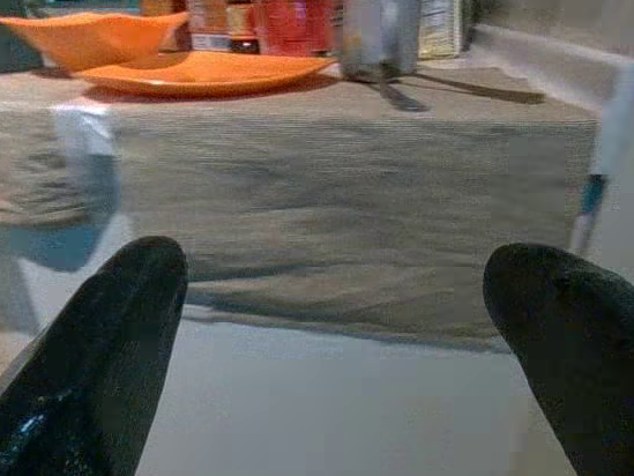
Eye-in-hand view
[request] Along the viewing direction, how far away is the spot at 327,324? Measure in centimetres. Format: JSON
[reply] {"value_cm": 39.2}
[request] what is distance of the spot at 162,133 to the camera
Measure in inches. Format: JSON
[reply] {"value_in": 12.8}
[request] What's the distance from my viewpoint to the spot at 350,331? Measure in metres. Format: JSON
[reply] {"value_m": 0.394}
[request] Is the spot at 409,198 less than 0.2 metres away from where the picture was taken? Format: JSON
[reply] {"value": false}
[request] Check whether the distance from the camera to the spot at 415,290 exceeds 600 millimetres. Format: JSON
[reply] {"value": false}
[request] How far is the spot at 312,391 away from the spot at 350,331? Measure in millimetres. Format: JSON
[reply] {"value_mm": 87}
